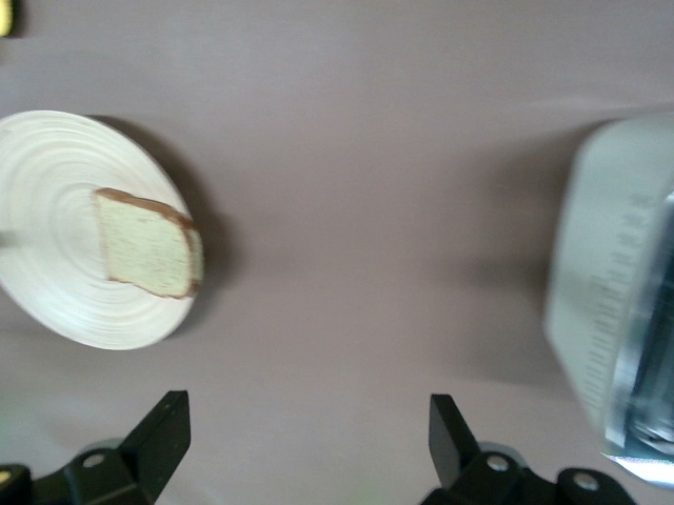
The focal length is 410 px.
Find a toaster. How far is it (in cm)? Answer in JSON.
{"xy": [621, 316], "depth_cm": 26.1}
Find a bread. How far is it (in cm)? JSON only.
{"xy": [149, 258], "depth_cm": 46.8}
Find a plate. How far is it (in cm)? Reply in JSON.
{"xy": [63, 179], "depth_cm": 48.0}
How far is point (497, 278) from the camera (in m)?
0.44
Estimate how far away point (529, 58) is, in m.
0.36
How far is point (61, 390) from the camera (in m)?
0.63
